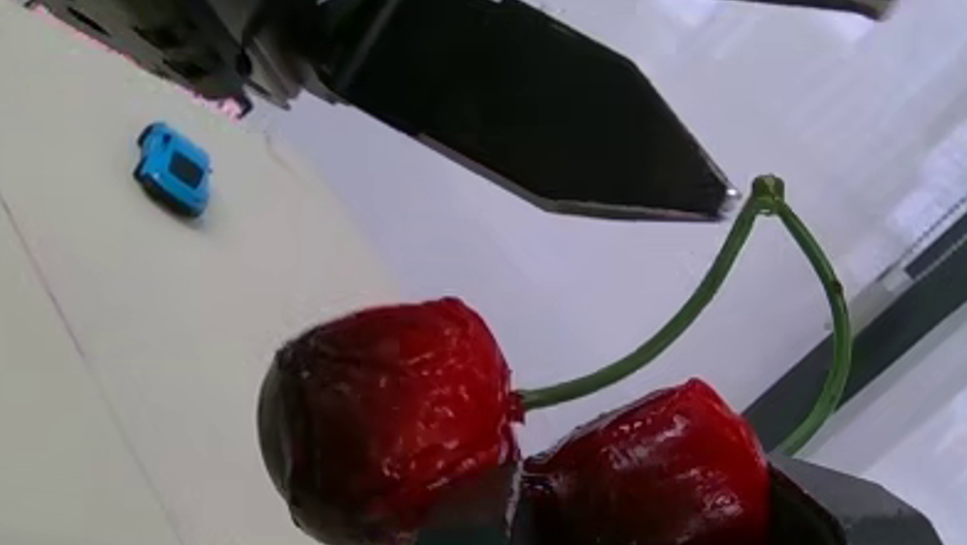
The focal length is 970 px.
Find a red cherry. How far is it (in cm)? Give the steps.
Pixel: (390, 408)
Edge pixels: (269, 472), (509, 376)
Size in pixels = √((509 − 269)² + (472 − 376)²) = 258 px
Actual size ≈ 2.9 cm
Distance from the camera = focal length × actual size / size in pixels = 970 × 2.9 / 258 = 10.9 cm
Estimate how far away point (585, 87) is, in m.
0.145
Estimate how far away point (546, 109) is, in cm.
14.5
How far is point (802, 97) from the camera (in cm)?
85.2
